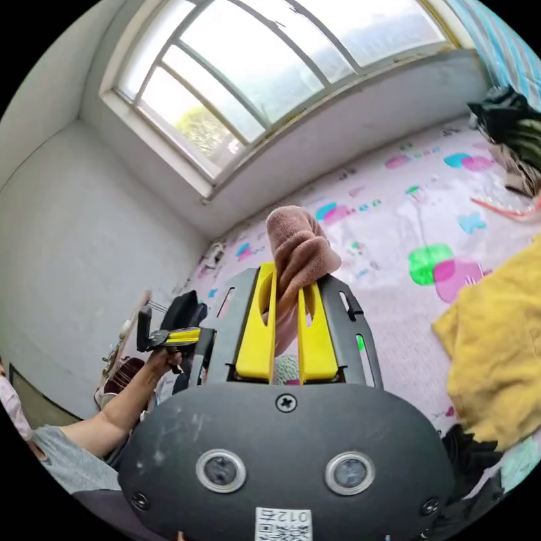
Find out if the point at (x=271, y=156) is farther than 100 cm from the camera
yep
How far is the point at (x=267, y=129) from where the picture was taken? Answer in a sentence.
It's roughly 184 cm from the lens.
Guess how far the point at (x=233, y=212) is from the lens. Tell me briefly.
Around 278 cm.
